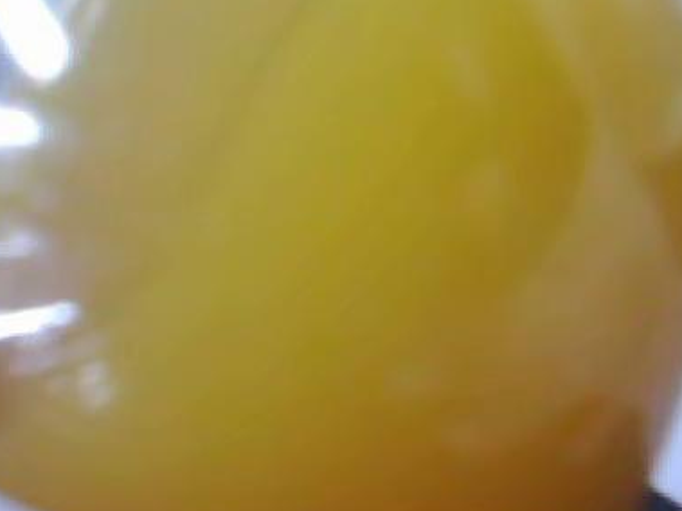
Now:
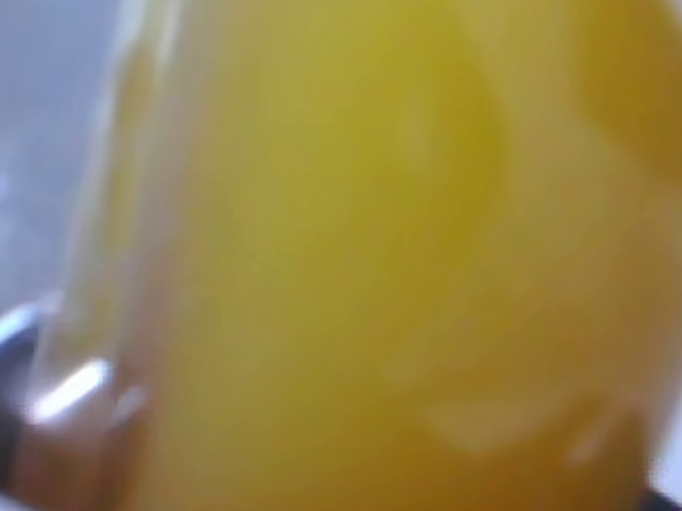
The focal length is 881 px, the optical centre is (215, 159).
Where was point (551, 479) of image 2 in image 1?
on the gripper
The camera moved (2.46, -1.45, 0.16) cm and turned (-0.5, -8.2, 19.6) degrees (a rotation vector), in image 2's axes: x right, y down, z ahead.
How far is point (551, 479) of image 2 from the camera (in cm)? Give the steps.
Same point in image 1: it moves with the camera, so can't triangulate
Estimated depth ~ 8.1 cm
